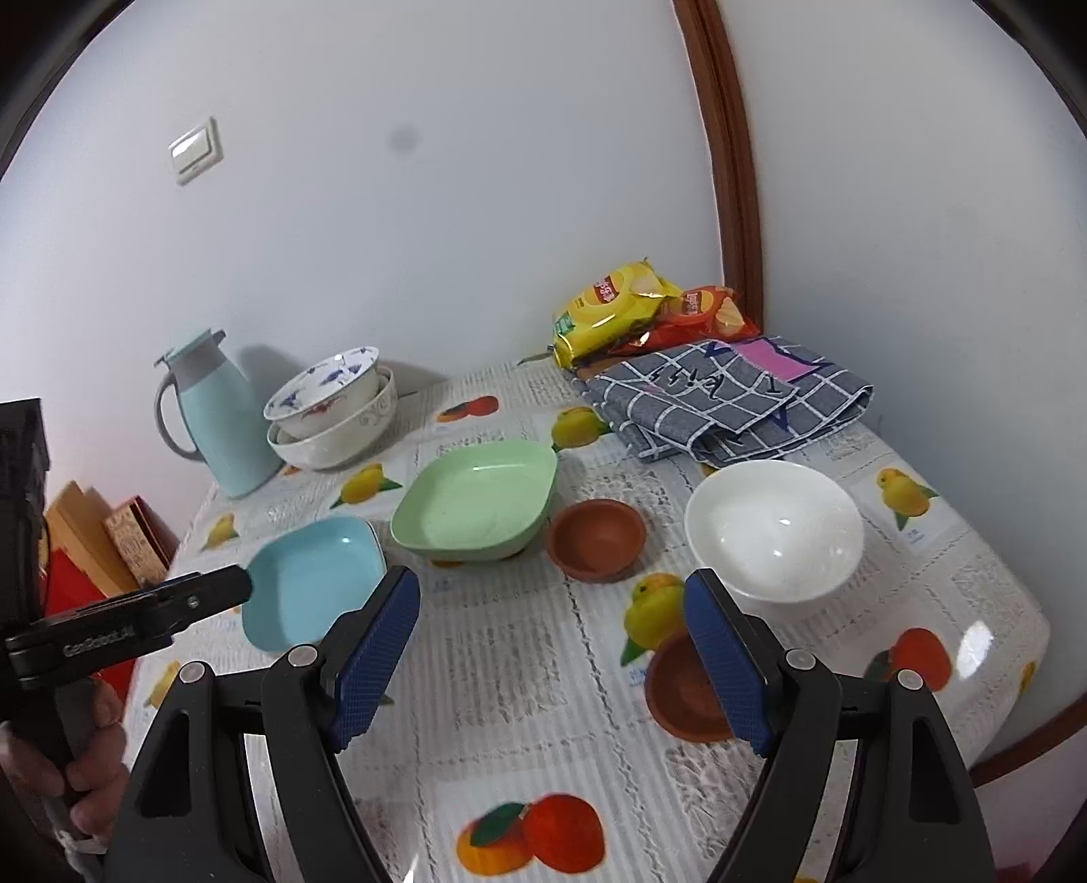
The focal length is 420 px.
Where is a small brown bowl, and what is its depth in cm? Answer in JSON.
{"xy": [594, 538], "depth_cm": 31.3}
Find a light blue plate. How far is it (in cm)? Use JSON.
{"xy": [314, 574], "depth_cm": 33.4}
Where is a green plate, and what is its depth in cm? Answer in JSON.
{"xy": [477, 504], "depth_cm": 38.6}
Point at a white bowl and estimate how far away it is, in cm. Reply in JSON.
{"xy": [341, 443], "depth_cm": 44.8}
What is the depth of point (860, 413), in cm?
34.6
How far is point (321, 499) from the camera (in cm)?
44.1
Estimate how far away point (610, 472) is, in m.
0.388
